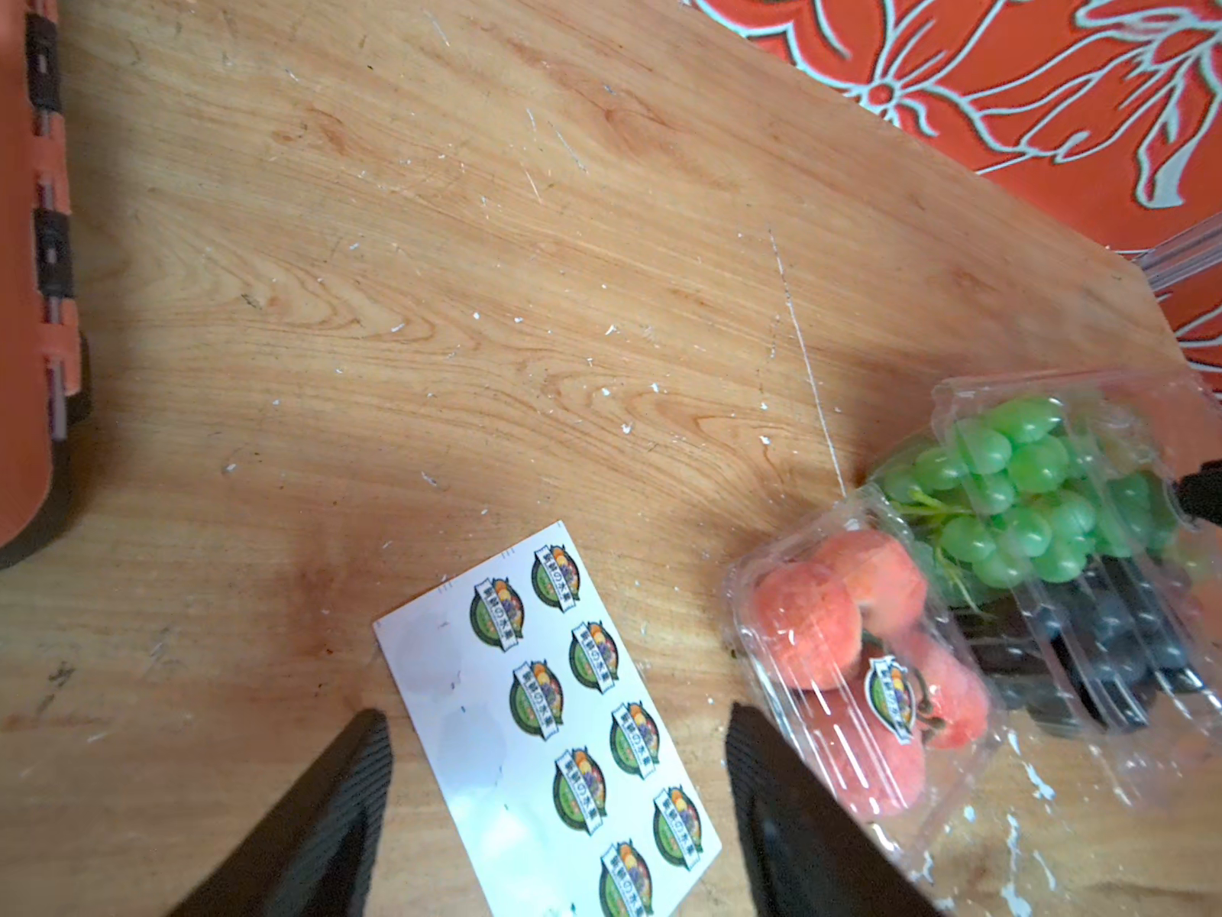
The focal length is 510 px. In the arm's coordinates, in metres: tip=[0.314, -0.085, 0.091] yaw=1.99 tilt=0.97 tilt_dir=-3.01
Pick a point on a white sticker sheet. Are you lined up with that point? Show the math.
White sticker sheet: pixel (485, 763)
Going straight down, the gripper lands at: (458, 722)
Error right in the picture ≈ 0.009 m
Error up in the picture ≈ -0.011 m
Picture right, in the arm's axes = (cos(yaw), sin(yaw)) = (cos(1.99), sin(1.99)) = (-0.407, 0.913)
Picture up, in the arm's axes = (-sin(yaw), cos(yaw)) = (-0.913, -0.407)
Move = error right × picture right + error up × picture up = 0.009 × (-0.407, 0.913) + (-0.011) × (-0.913, -0.407) = (0.006, 0.013) m
Goal = tip + move = (0.314, -0.085) + (0.006, 0.013) = (0.320, -0.072) m
Distance to move = √(0.006² + 0.013²) = 0.014 m
Lined up (within 0.02 m)? 0.014 < 0.02, so yes
